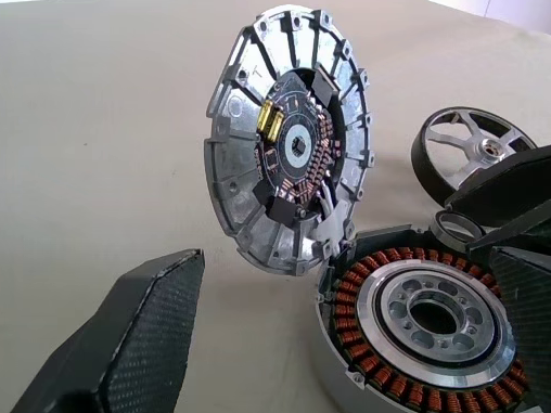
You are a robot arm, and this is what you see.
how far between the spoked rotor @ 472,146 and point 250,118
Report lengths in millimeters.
Approx. 159 millimeters.
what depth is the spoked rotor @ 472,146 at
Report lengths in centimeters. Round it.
Approx. 23 centimeters.
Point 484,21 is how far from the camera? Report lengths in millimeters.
Approx. 603 millimeters.
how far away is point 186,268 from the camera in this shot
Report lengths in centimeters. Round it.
Approx. 9 centimeters.
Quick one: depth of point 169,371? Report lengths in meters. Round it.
Approx. 0.08 meters.
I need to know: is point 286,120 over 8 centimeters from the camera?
Yes.
